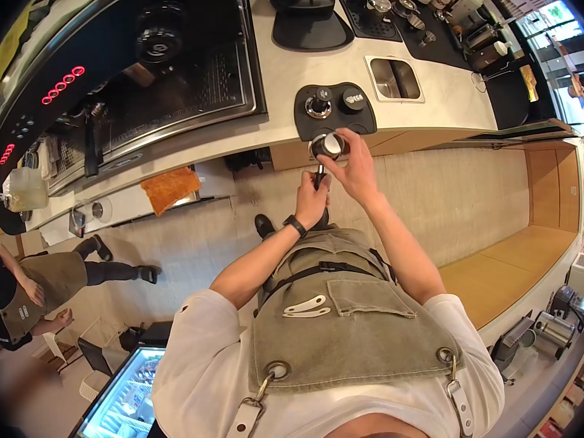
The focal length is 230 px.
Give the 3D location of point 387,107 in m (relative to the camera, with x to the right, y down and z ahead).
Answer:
(0.262, -0.306, 0.522)

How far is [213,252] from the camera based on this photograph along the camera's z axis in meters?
1.46

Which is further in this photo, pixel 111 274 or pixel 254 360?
pixel 111 274

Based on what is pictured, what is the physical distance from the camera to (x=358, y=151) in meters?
0.39

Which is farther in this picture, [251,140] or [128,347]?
[128,347]

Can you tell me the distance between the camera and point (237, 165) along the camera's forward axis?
3.992 ft

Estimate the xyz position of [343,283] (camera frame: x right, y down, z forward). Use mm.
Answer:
(86, 109, 364)

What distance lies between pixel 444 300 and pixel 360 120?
0.46 meters

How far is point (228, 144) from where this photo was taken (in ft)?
1.70

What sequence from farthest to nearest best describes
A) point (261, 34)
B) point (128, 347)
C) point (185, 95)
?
point (128, 347)
point (261, 34)
point (185, 95)

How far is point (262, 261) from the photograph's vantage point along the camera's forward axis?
0.44 m

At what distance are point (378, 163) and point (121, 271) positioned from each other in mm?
1975

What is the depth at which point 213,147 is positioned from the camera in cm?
51.6

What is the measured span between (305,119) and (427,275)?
44.9cm

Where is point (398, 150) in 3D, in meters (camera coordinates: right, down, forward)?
(0.761, -0.490, 1.429)

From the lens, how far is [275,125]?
51.2cm

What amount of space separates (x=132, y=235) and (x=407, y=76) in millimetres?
1909

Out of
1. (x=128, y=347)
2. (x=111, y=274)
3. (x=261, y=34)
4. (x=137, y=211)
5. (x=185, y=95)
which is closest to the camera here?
(x=185, y=95)

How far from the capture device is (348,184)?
0.43 m

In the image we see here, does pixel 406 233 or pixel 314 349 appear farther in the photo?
pixel 406 233

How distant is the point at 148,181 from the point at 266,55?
48.9 centimetres

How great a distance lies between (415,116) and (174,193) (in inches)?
29.34

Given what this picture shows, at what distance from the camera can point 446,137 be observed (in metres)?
1.36
